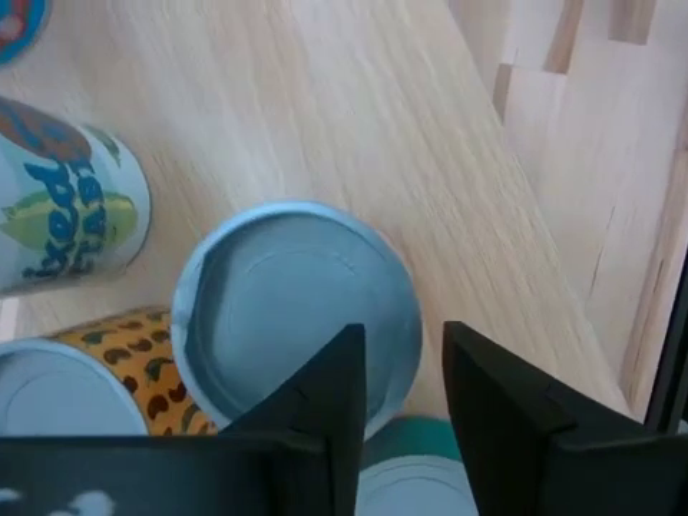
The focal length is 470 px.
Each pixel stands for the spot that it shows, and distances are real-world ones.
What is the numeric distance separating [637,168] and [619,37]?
0.276ft

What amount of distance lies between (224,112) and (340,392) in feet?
0.442

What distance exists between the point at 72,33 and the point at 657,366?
37.1 centimetres

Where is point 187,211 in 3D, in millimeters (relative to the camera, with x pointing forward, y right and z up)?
(178, -59, 18)

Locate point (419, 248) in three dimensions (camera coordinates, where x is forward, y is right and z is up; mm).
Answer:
(168, 27, 3)

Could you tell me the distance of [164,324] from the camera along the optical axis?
0.541ft

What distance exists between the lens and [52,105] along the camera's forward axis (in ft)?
0.598

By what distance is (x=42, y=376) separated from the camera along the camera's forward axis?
0.130 metres

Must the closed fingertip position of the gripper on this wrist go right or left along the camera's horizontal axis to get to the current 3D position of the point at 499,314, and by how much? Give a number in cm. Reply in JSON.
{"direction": "right", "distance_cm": 4.3}

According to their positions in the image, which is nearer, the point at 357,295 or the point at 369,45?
the point at 357,295

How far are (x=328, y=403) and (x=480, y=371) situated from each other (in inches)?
1.14

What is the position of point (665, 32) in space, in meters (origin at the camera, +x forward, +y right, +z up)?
(0.287, 0.205, 0.144)

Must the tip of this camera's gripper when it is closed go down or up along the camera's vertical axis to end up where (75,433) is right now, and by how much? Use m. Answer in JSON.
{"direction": "down", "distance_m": 0.029}

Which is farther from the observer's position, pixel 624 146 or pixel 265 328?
pixel 624 146

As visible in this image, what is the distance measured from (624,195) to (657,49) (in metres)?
0.094

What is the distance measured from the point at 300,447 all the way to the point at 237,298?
3.30 inches

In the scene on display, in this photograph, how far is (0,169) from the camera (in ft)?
0.372

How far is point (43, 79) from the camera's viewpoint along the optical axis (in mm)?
182

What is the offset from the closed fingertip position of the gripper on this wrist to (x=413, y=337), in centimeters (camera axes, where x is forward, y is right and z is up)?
(0.7, 0.3, 0.0)

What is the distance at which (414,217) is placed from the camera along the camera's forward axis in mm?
168

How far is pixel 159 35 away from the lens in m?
0.176

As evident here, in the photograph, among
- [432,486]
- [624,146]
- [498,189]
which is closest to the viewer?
[432,486]

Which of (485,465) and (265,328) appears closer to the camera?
(485,465)

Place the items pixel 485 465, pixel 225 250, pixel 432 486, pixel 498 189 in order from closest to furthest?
pixel 485 465
pixel 225 250
pixel 432 486
pixel 498 189

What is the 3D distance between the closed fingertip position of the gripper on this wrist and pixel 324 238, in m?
0.033

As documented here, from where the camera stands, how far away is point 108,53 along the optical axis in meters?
0.178

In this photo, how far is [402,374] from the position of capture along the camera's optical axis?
0.117 metres
